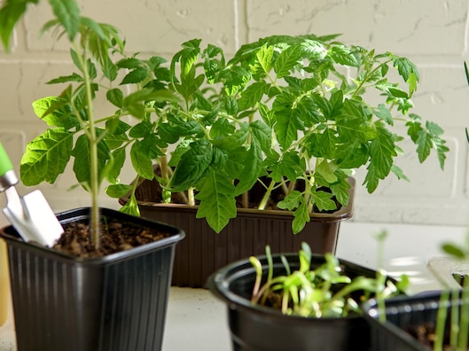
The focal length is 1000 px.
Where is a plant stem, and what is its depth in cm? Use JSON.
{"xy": [93, 150], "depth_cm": 68.4}
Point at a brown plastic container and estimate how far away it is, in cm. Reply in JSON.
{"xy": [236, 235], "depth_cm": 84.9}
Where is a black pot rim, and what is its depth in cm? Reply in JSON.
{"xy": [247, 269], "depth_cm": 67.4}
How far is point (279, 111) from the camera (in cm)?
78.2
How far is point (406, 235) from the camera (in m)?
1.032
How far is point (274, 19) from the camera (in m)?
1.040
